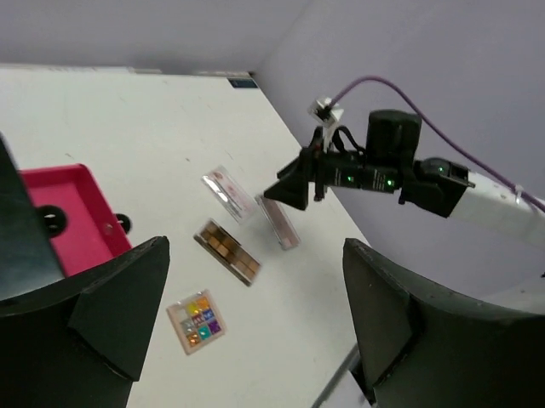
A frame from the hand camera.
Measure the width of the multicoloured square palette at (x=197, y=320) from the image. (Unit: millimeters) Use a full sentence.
The multicoloured square palette at (x=197, y=320) is roughly 72 mm across.
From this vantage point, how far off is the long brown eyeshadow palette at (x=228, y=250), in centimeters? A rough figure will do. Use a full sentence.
From the lens, the long brown eyeshadow palette at (x=228, y=250) is about 59 cm away.
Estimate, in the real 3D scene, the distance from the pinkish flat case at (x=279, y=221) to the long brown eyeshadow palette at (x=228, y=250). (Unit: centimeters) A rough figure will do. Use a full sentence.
A string stretched from the pinkish flat case at (x=279, y=221) to the long brown eyeshadow palette at (x=228, y=250) would measure 16 cm.
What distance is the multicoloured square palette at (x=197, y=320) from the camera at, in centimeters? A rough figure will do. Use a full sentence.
Looking through the camera, the multicoloured square palette at (x=197, y=320) is about 49 cm away.
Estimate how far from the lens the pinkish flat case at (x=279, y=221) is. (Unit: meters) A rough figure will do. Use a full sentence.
The pinkish flat case at (x=279, y=221) sits 0.71 m from the camera.
